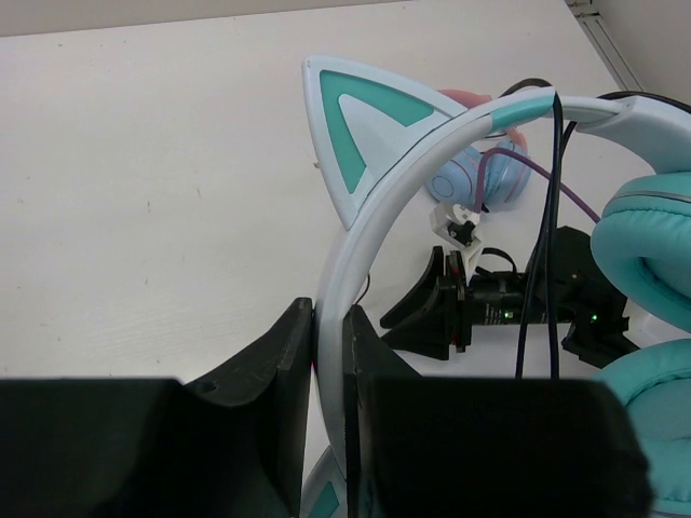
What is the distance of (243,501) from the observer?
0.207ft

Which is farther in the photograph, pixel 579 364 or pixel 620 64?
pixel 620 64

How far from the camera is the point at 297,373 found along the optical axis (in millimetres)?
102

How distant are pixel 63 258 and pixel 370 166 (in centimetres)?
51.6

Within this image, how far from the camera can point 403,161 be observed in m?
0.123

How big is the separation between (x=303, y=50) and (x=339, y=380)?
0.663 m

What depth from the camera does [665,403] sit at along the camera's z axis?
163 millimetres

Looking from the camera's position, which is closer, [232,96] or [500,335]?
[500,335]

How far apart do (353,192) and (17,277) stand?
53.3 cm

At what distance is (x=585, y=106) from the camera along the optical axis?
0.138m

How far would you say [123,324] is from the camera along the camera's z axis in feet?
1.592

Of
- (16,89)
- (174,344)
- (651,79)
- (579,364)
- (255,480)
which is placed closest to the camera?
(255,480)

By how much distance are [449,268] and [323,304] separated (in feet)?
1.086

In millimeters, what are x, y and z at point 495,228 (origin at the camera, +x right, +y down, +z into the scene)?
(210, -49, 596)

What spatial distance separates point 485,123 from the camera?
4.95 inches

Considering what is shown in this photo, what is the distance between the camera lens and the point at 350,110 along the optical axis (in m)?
0.120

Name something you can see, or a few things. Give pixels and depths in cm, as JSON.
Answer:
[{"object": "headband", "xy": [373, 210], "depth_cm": 12.3}]

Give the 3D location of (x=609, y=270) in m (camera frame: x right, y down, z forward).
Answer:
(0.113, 0.003, 0.180)
